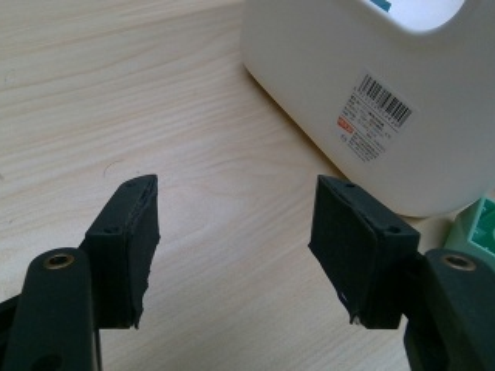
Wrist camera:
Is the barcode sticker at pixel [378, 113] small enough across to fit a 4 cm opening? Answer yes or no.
Yes.
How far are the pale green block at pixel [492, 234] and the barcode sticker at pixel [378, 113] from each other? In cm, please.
7.7
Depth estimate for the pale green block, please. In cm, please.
14.9
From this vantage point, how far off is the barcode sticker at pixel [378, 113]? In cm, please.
14.0
